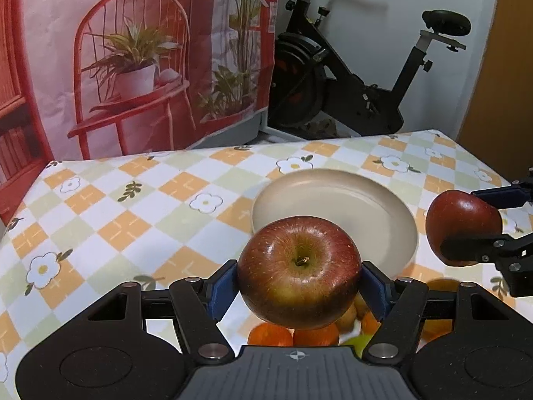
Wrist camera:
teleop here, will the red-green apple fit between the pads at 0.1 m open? Yes
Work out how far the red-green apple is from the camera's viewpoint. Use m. 0.125 m
